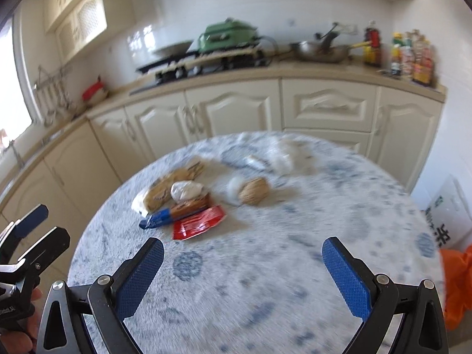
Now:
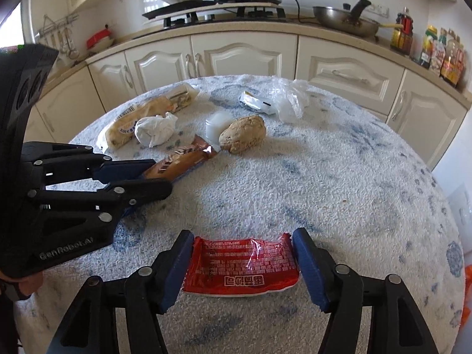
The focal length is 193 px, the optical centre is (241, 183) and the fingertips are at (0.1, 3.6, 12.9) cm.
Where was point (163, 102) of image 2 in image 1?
[183, 172]
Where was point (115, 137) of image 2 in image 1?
[150, 204]
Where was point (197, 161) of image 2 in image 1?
[226, 214]
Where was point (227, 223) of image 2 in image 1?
[256, 250]
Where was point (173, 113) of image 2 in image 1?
[195, 180]
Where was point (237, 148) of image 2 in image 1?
[253, 202]
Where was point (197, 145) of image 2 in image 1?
[222, 202]
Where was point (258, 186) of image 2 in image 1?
[271, 224]
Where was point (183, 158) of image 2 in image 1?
[218, 214]
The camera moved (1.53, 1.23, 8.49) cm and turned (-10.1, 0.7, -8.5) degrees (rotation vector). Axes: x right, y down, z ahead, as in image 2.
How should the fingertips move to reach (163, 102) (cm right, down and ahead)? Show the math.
In image 1: (183, 172)
Lens distortion: too large to triangulate
Depth by eye ≈ 20.9 cm
Right of the camera ≈ -9.7 cm
Down from the camera ≈ -10.0 cm
From the fingertips = (right, down, depth) − fingertips = (-9.7, -10.0, 20.9) − (0.1, 3.6, 12.9) = (-9.8, -13.6, 8.0) cm
Between the fingers? no
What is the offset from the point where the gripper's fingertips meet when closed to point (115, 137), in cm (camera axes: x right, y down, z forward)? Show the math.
In image 1: (150, 204)
Lens distortion: too large to triangulate
Depth by eye ≈ 18.3 cm
Right of the camera ≈ -14.5 cm
Down from the camera ≈ -5.2 cm
From the fingertips = (right, down, depth) − fingertips = (-14.5, -5.2, 18.3) − (0.1, 3.6, 12.9) = (-14.6, -8.8, 5.4) cm
Between the fingers? no
